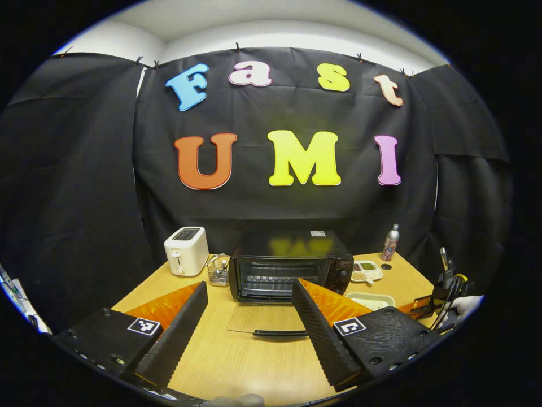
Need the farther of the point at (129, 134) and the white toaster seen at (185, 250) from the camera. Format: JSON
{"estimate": "point at (129, 134)"}
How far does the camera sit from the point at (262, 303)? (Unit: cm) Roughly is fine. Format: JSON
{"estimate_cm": 45}
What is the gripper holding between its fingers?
The gripper isn't holding anything; its fingers are open and empty.
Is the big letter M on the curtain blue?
No, the letter M is yellow.
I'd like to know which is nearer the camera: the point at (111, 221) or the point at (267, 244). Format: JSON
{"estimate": "point at (267, 244)"}
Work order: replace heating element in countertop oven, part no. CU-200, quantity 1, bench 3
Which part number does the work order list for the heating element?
Part no. CU-200
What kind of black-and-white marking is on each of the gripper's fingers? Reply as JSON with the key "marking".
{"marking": "square fiducial tag"}
